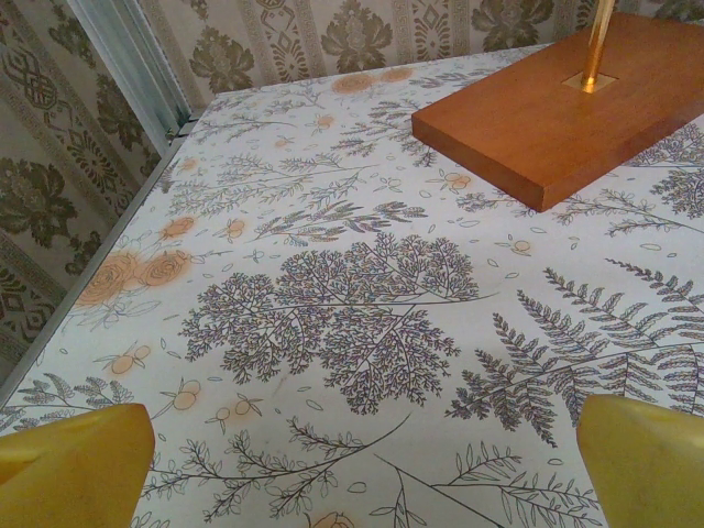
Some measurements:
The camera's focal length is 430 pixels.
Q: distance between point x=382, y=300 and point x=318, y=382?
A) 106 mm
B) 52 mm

B)

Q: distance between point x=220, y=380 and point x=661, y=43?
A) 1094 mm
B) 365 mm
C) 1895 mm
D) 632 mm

B)

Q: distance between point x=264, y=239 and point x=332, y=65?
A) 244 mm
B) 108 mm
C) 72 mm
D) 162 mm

A)

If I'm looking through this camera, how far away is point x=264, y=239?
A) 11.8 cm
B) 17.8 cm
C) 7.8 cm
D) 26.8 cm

D)

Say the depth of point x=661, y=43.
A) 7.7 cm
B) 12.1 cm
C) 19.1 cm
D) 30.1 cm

D)

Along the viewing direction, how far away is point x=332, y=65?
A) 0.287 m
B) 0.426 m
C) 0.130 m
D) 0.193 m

B)

